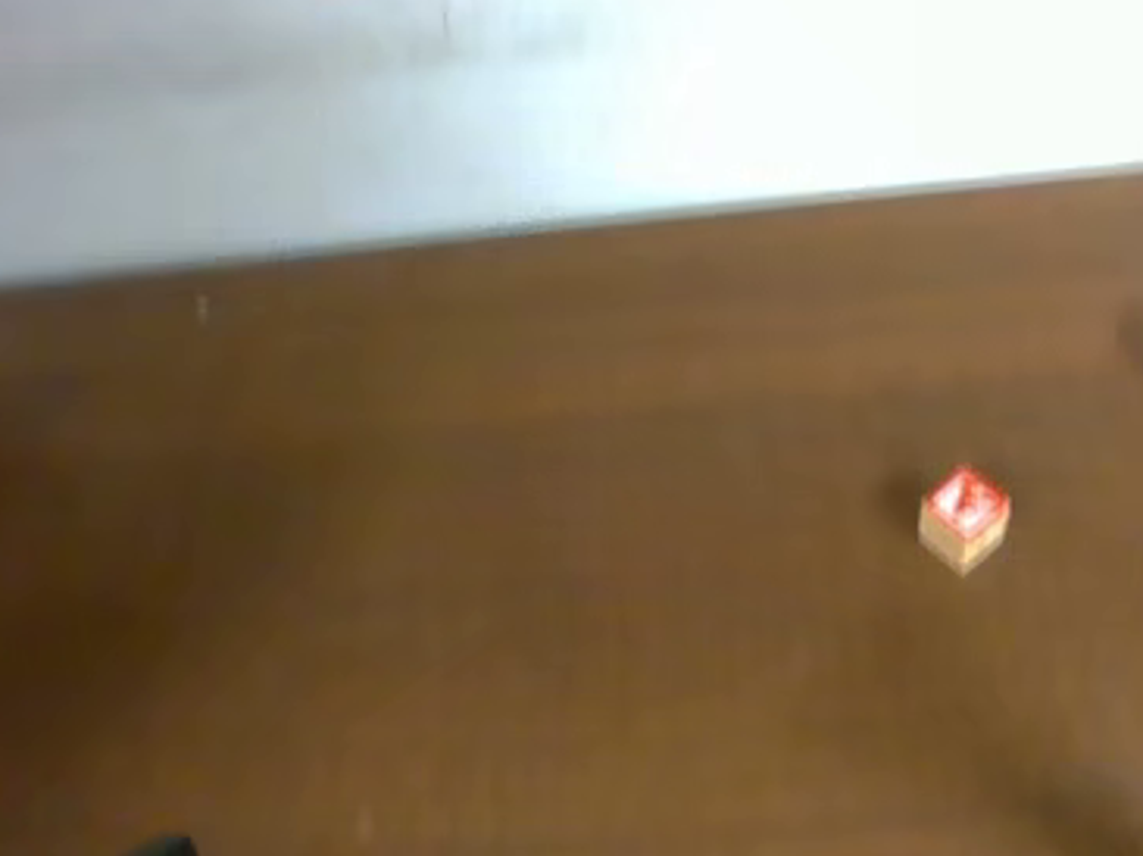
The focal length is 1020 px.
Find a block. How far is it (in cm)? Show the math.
Position in the image: (960, 523)
Endpoints: (932, 551), (994, 489)
Span in the image = √((994 − 932)² + (551 − 489)²) = 88 px
Physical span ≈ 4.1 cm
Depth = focal length × physical span ÷ span in the image = 1020 × 4.1 ÷ 88 = 47.5 cm
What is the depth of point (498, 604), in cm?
50.8
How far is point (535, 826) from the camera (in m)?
0.45
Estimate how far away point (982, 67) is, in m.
0.56
